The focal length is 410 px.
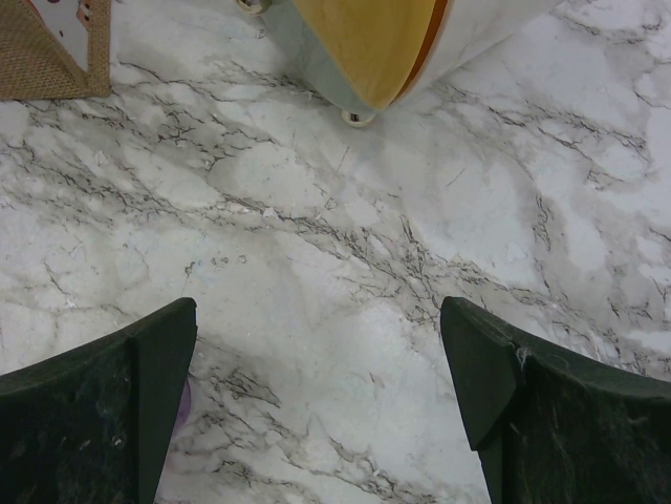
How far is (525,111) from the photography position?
31.0 cm

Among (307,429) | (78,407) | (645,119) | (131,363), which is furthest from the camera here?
(645,119)

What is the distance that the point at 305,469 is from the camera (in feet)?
0.894

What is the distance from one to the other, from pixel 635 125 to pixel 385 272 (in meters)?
0.229

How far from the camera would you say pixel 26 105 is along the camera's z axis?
28.3cm

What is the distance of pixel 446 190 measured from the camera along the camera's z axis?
299 mm

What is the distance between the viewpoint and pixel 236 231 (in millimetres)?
285

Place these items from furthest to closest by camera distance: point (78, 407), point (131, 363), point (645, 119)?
point (645, 119) > point (131, 363) > point (78, 407)

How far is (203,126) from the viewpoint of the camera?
11.45 inches

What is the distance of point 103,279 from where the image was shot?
0.903 ft

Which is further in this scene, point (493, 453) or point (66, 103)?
point (66, 103)

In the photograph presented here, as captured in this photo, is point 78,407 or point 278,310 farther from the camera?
point 278,310

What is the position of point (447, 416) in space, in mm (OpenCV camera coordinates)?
(75, 112, 283)

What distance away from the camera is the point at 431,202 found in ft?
0.976

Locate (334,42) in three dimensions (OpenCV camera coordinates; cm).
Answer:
(-0.1, -9.7, 18.8)

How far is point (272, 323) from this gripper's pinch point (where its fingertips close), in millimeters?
140

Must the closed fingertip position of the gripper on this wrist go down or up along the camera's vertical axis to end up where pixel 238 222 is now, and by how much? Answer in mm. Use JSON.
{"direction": "up", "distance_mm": 40}

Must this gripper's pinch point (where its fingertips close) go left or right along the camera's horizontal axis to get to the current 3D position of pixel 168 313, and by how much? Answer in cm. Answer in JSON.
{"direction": "left", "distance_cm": 4.5}

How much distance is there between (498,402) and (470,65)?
283mm

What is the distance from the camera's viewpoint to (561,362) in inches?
3.38

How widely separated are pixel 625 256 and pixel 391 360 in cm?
19.2

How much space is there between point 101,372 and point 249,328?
0.194 m

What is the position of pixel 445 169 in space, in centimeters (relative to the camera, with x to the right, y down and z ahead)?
(7.8, -6.1, 30.1)

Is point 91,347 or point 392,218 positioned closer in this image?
point 91,347

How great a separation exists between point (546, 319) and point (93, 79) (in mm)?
361

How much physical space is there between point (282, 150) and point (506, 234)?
0.567 ft

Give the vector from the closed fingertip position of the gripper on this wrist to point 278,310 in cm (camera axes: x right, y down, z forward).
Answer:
(-3.3, 2.0, 13.2)
